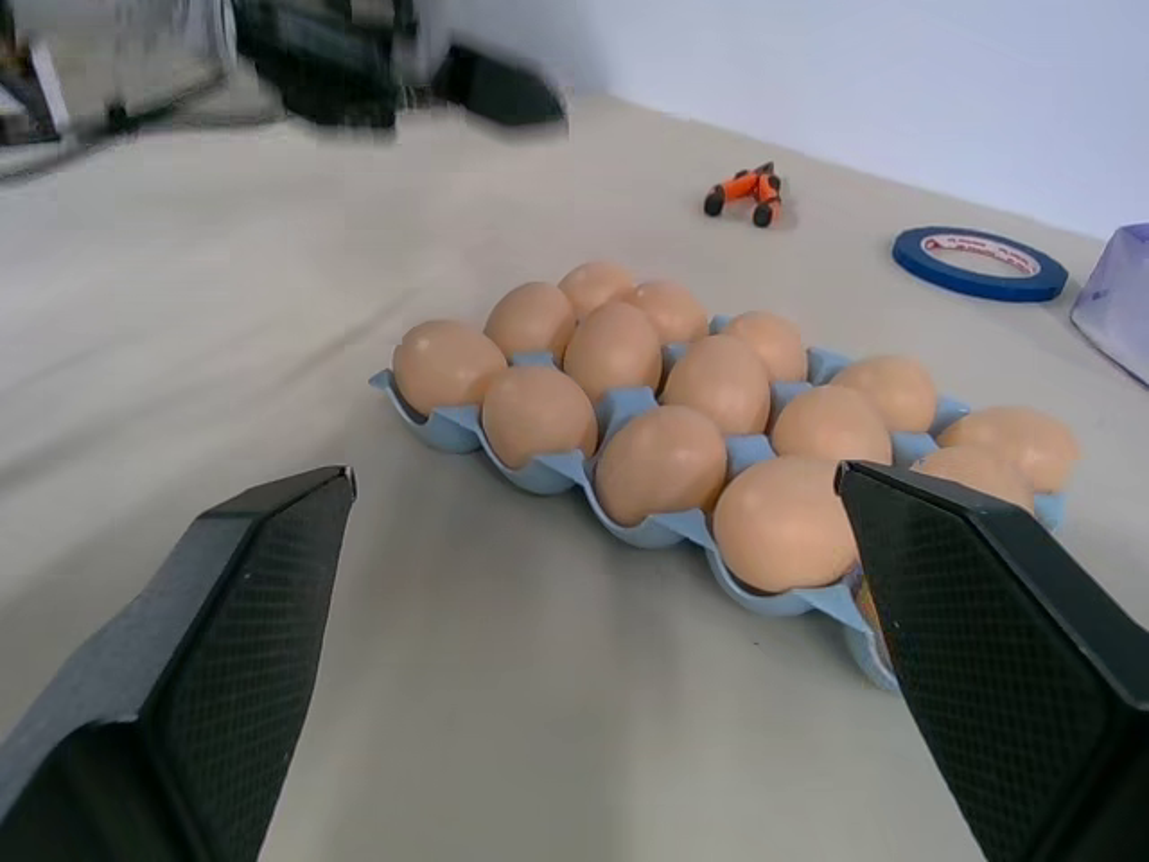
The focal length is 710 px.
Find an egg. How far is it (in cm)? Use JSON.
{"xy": [665, 466], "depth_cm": 22.7}
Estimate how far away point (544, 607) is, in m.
0.228
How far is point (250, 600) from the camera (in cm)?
6.8
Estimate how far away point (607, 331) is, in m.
0.289
